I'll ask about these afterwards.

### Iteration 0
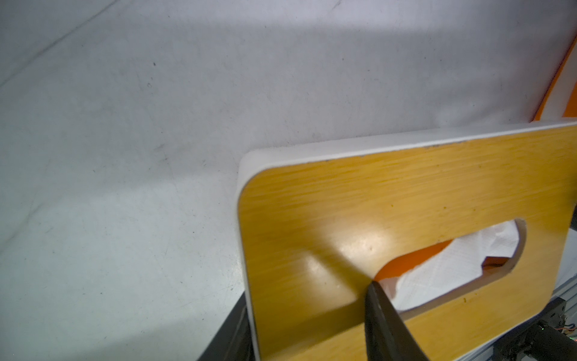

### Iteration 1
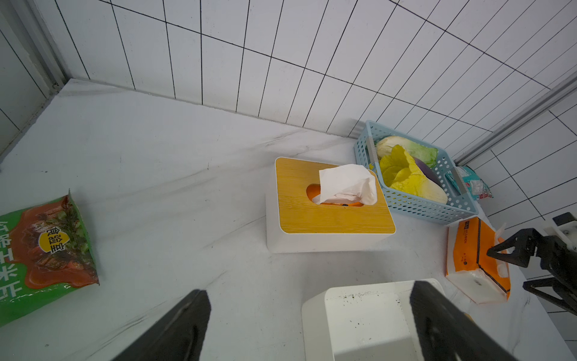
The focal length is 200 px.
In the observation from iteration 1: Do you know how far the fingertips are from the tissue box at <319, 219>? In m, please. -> 0.212
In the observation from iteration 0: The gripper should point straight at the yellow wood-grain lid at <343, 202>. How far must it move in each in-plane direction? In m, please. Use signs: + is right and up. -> (0.016, 0.050)
